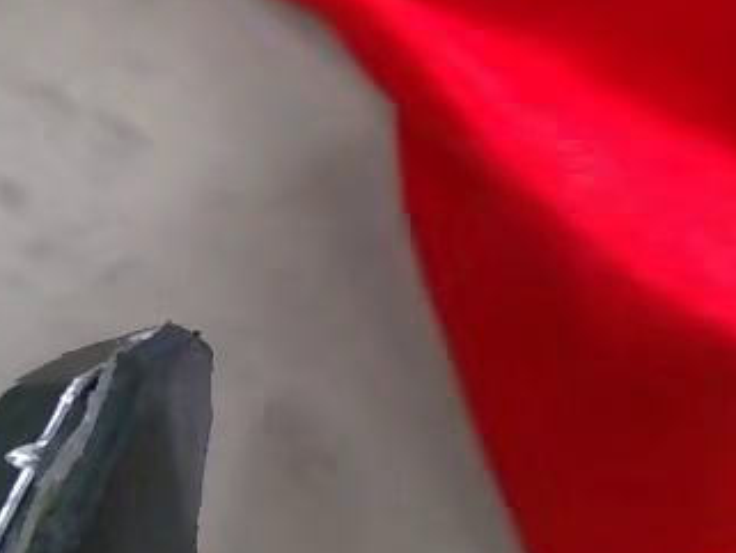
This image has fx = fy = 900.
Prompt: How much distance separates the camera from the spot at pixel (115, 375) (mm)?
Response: Around 79 mm.

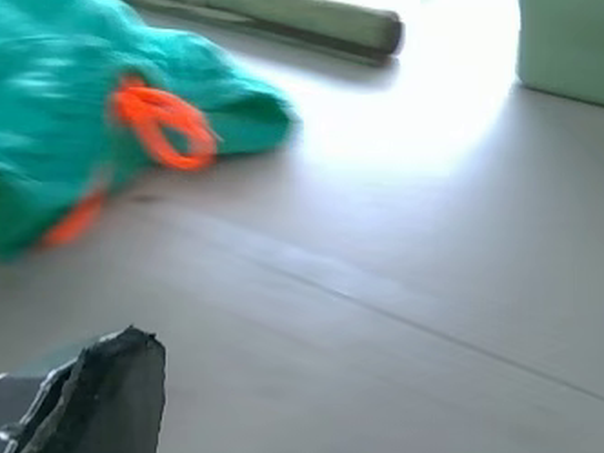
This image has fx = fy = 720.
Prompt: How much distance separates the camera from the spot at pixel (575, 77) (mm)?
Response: Around 406 mm.

